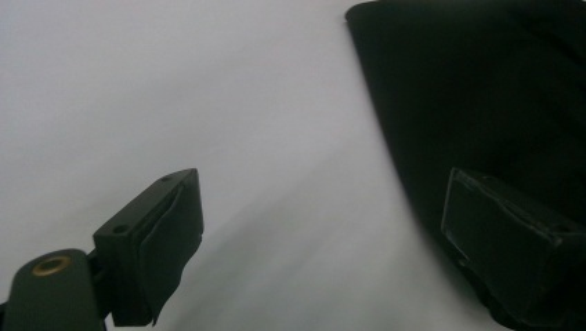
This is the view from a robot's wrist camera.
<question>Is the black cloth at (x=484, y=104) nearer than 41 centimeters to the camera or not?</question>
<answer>Yes.</answer>
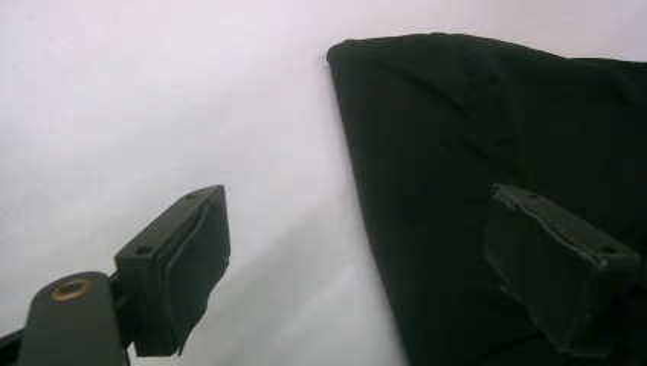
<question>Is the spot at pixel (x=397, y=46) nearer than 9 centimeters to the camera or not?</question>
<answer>No.</answer>
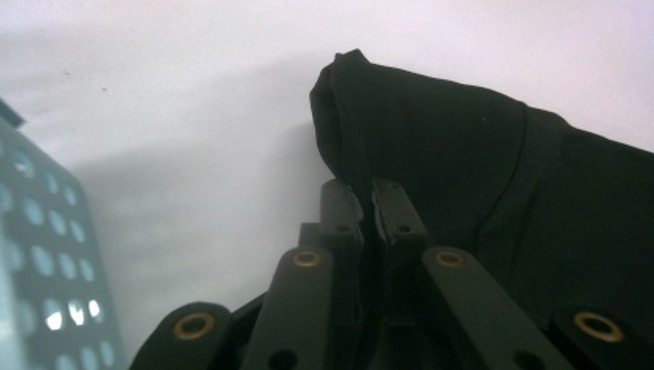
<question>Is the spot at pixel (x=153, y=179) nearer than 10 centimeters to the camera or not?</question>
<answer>No.</answer>
